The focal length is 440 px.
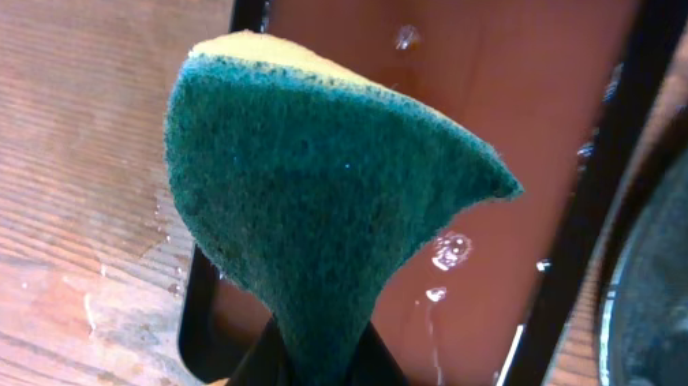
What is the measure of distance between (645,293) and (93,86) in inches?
13.18

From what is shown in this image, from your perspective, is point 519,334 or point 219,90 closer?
point 219,90

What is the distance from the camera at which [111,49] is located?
0.812ft

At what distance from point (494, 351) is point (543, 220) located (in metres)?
0.081

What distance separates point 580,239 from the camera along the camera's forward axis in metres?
0.226

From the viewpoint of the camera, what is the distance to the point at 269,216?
0.070 metres

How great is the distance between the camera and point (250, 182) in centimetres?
6.9

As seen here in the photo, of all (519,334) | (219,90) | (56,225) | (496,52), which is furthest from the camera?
(56,225)

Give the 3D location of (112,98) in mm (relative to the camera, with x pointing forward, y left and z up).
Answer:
(254, 138, 56)

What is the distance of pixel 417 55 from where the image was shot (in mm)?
228

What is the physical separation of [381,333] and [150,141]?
0.179 m

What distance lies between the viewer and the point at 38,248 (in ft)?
0.928

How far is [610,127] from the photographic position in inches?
8.71

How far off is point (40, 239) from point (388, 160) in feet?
0.984

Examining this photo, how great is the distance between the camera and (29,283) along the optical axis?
290 millimetres

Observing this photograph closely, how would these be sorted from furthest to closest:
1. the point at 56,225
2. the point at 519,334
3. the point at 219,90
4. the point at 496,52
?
the point at 56,225
the point at 519,334
the point at 496,52
the point at 219,90

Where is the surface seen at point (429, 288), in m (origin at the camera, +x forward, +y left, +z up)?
(0.257, -0.048, -0.054)

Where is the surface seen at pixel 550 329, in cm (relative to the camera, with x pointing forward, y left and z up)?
(23.6, -10.6, -7.0)

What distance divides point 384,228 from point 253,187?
0.022 meters

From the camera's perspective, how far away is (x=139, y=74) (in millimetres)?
250

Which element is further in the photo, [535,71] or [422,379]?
[422,379]

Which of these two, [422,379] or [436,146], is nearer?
[436,146]

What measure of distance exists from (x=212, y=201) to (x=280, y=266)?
1.6cm
